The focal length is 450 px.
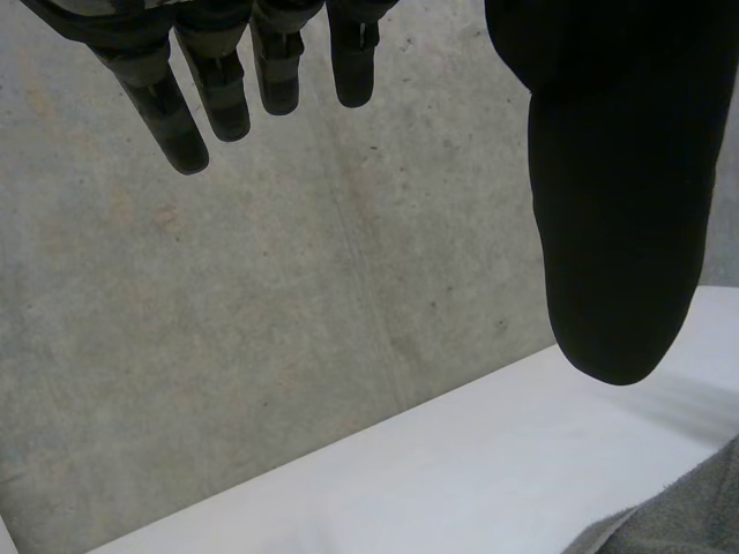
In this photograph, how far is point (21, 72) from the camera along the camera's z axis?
575 mm

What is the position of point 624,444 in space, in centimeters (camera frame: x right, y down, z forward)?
(28.1, 18.2, 49.9)

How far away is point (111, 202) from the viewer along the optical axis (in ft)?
2.01

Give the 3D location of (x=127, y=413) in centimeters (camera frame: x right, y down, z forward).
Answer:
(-34.3, 18.8, 63.5)

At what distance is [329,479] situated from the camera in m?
0.64

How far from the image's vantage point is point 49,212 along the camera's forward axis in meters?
0.59

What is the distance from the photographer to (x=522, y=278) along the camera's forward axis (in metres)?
0.81

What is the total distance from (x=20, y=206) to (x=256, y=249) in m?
0.30

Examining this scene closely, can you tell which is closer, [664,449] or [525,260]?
[664,449]

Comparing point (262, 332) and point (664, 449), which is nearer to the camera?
point (664, 449)

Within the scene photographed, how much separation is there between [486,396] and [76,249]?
632mm

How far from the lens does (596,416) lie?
568 mm

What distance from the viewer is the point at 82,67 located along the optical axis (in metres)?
0.59

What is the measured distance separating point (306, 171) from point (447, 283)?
0.29m

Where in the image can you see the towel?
(680,519)

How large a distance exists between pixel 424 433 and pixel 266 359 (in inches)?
10.25

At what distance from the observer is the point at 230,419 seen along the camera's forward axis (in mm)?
675

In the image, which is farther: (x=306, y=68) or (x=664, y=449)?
(x=306, y=68)
